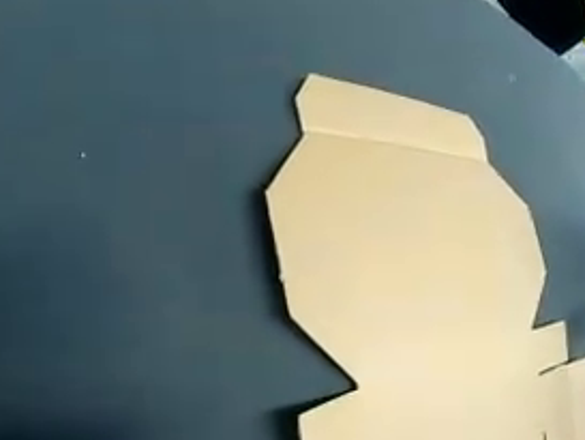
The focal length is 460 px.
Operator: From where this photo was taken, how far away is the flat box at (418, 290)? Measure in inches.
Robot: 10.1
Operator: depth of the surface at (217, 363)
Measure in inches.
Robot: 7.2
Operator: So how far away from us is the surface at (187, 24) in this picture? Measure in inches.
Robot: 9.4
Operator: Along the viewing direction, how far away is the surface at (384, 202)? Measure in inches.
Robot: 10.4
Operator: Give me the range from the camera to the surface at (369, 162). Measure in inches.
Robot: 10.6
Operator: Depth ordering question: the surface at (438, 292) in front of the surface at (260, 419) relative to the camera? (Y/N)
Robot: N
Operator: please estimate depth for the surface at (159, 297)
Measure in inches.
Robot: 7.1
